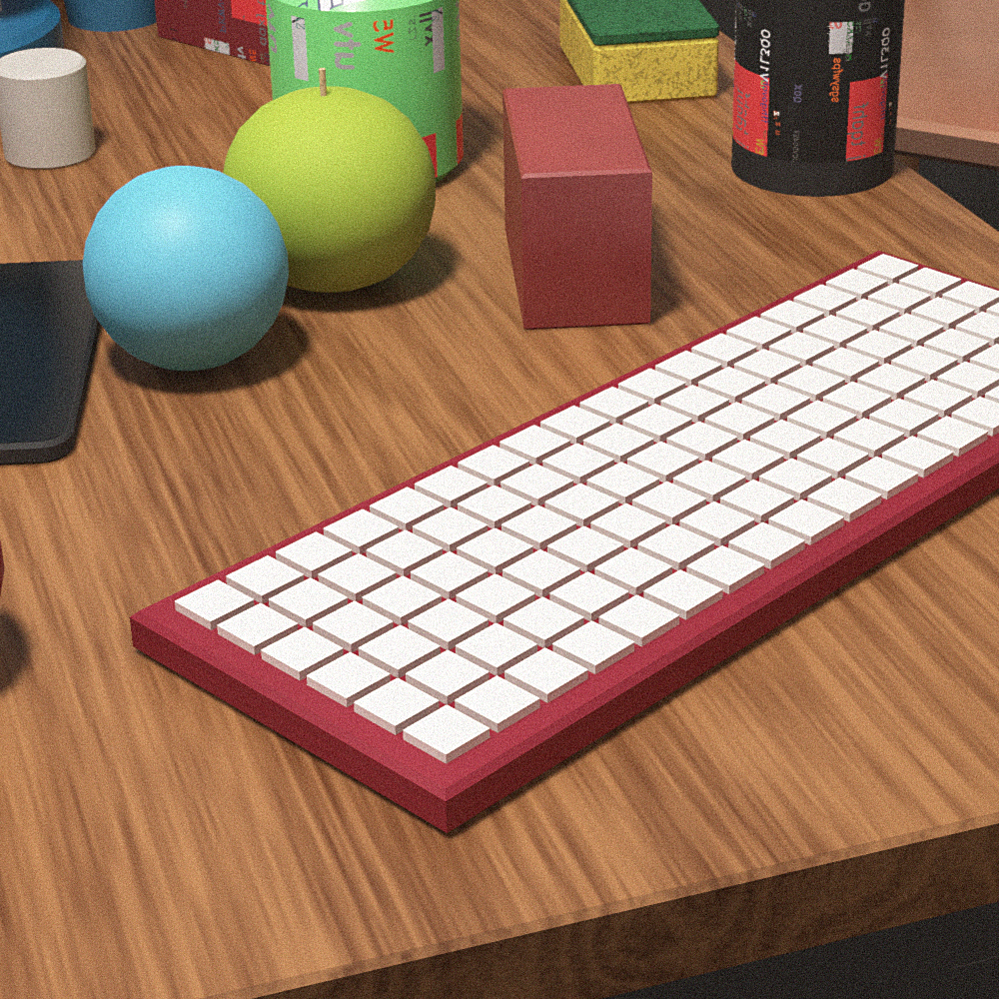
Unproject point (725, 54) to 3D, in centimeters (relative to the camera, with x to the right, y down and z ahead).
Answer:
(11.1, -21.7, 113.9)

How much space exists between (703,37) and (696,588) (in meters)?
0.466

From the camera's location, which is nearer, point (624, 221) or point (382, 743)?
point (382, 743)

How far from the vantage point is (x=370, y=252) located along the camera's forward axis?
865mm

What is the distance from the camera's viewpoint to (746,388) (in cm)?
78.1

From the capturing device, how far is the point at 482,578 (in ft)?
2.228

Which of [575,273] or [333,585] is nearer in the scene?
[333,585]

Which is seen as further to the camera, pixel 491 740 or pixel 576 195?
pixel 576 195

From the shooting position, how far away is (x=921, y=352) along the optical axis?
80.2 cm

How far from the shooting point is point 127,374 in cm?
83.9

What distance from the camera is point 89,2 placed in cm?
118.3

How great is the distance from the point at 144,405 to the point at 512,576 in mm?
197

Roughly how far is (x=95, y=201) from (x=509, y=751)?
46.0cm

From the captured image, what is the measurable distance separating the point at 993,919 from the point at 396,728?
44.65 inches

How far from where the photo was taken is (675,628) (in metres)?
0.656

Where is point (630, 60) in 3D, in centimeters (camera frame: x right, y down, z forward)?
(6.0, -20.1, 106.7)

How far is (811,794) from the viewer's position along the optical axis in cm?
61.0
